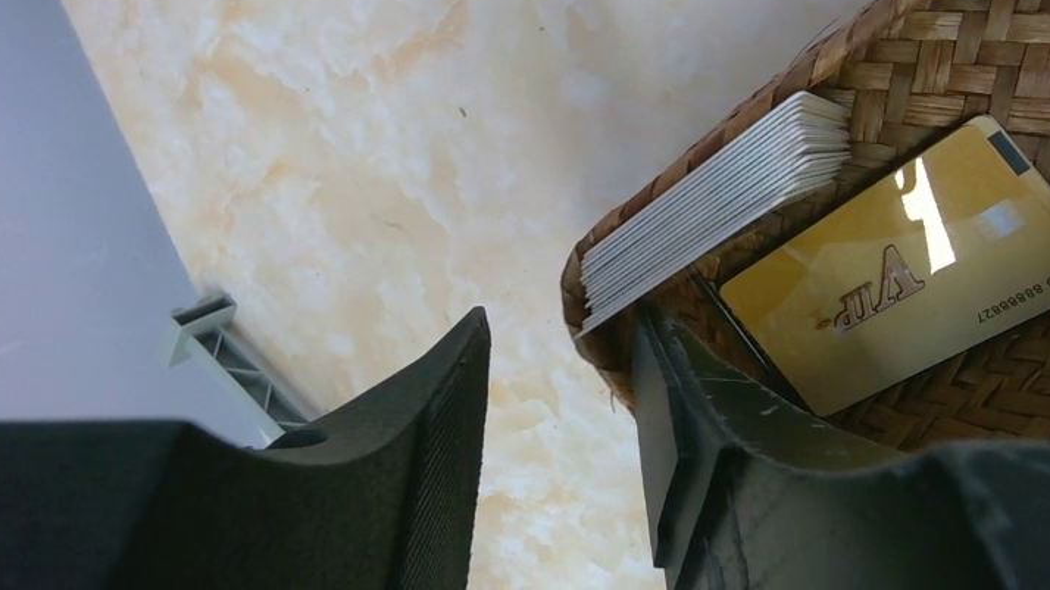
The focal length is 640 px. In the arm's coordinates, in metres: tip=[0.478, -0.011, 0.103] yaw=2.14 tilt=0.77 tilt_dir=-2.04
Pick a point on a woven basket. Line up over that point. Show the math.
Woven basket: pixel (1024, 31)
Where the gripper would land: (670, 247)
Error right in the image ≈ 0.088 m
Error up in the image ≈ 0.066 m
Image right, in the arm's axes = (cos(yaw), sin(yaw)) = (cos(2.14), sin(2.14)) = (-0.539, 0.842)
Image up, in the arm's axes = (-sin(yaw), cos(yaw)) = (-0.842, -0.539)
Move = error right × image right + error up × image up = 0.088 × (-0.539, 0.842) + 0.066 × (-0.842, -0.539) = (-0.103, 0.039) m
Target = tip + move = (0.478, -0.011) + (-0.103, 0.039) = (0.375, 0.028) m
Length of the move = √((-0.103)² + 0.039²) = 0.110 m
Lined up before the move (within 0.02 m)? 0.110 ≥ 0.02, so no
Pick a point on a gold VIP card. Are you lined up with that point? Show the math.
Gold VIP card: pixel (955, 250)
Where the gripper would land: (670, 247)
Error right in the image ≈ 0.079 m
Error up in the image ≈ 0.017 m
Image right, in the arm's axes = (cos(yaw), sin(yaw)) = (cos(2.14), sin(2.14)) = (-0.539, 0.842)
Image up, in the arm's axes = (-sin(yaw), cos(yaw)) = (-0.842, -0.539)
Move = error right × image right + error up × image up = 0.079 × (-0.539, 0.842) + 0.017 × (-0.842, -0.539) = (-0.057, 0.057) m
Target = tip + move = (0.478, -0.011) + (-0.057, 0.057) = (0.421, 0.046) m
Length of the move = √((-0.057)² + 0.057²) = 0.081 m
Lined up (within 0.02 m)? 0.081 ≥ 0.02, so no
